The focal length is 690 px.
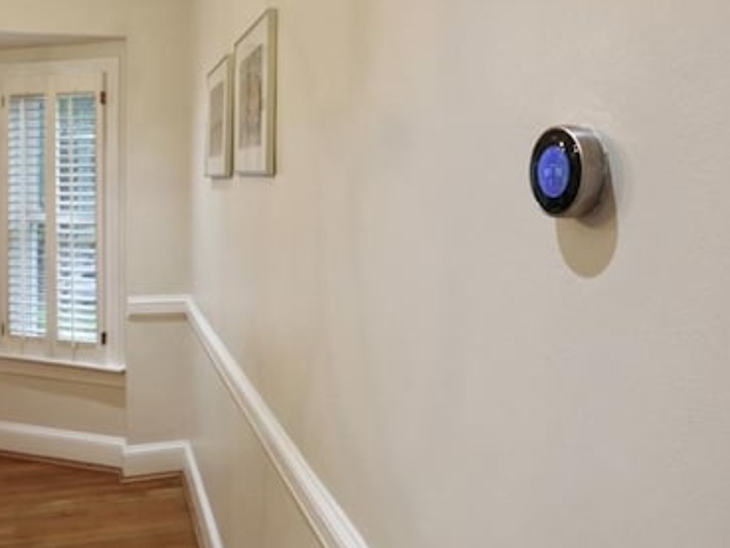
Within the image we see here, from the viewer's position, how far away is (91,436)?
12.4ft

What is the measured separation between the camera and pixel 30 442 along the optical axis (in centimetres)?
385

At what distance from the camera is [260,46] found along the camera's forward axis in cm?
176

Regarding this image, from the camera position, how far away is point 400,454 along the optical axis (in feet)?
3.30

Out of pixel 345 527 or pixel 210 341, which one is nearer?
pixel 345 527

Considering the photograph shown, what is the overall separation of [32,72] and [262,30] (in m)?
2.51

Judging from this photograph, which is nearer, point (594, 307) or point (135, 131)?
point (594, 307)

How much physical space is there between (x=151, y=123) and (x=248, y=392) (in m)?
2.04

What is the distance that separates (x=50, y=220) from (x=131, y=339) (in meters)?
0.79

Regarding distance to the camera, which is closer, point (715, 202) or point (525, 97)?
point (715, 202)

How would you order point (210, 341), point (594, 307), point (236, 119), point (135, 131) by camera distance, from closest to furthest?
1. point (594, 307)
2. point (236, 119)
3. point (210, 341)
4. point (135, 131)

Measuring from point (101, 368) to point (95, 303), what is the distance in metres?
0.35

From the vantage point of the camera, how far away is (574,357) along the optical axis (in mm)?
637

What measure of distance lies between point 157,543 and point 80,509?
52cm

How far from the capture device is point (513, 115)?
704 mm

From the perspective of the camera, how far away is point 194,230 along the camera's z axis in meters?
3.40

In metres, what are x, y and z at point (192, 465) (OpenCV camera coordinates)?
(-0.84, 0.93, 3.41)

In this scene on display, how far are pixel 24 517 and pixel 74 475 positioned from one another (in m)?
0.45

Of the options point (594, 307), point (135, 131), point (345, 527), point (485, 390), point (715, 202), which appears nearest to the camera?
point (715, 202)

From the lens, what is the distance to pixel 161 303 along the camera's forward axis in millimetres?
3606

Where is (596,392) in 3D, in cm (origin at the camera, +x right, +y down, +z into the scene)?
(20, 10, 62)

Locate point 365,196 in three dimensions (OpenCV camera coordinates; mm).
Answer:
(-2, -125, 1113)

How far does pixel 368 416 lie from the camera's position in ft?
3.71
